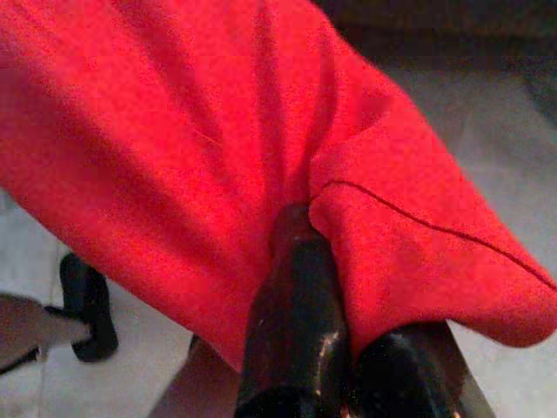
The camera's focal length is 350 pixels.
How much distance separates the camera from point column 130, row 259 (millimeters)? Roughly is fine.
~86 mm

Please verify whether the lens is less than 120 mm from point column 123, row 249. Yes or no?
yes

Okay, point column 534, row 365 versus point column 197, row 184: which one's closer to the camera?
point column 197, row 184

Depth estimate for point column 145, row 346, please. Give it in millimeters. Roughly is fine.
~597 mm

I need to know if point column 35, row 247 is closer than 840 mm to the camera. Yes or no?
yes

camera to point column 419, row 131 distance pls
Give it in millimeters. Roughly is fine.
~89 mm

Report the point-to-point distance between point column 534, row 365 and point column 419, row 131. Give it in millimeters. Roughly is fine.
~723 mm

